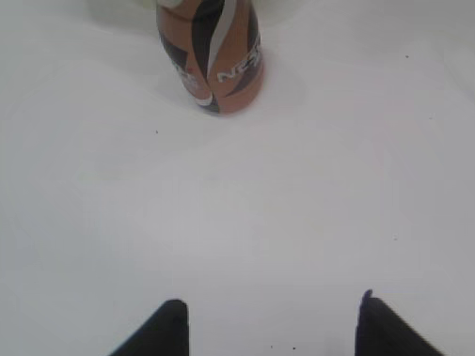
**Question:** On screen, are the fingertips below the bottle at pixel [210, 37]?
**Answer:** Yes.

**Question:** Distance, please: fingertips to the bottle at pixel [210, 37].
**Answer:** The gap is 174mm.

